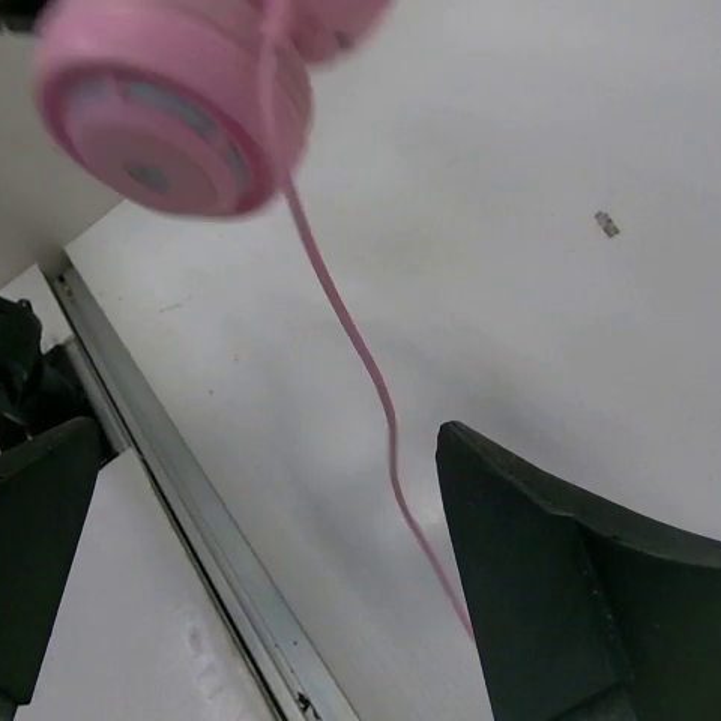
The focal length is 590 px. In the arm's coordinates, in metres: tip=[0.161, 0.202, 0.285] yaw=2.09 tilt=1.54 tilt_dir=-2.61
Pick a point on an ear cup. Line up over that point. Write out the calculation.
Ear cup: at (146, 81)
Going straight down, the gripper lands at: (465, 652)
Gap right in the image ≈ -0.022 m
Gap up in the image ≈ 0.108 m
Image right, in the arm's axes = (cos(yaw), sin(yaw)) = (cos(2.09), sin(2.09)) = (-0.496, 0.868)
Image up, in the arm's axes = (-sin(yaw), cos(yaw)) = (-0.868, -0.496)
Move = gap right × image right + gap up × image up = -0.022 × (-0.496, 0.868) + 0.108 × (-0.868, -0.496) = (-0.083, -0.073) m
New position = tip + move = (0.161, 0.202) + (-0.083, -0.073) = (0.078, 0.129) m
Distance to move = √((-0.083)² + (-0.073)²) = 0.111 m
Lined up already (within 0.02 m)? 0.111 ≥ 0.02, so no
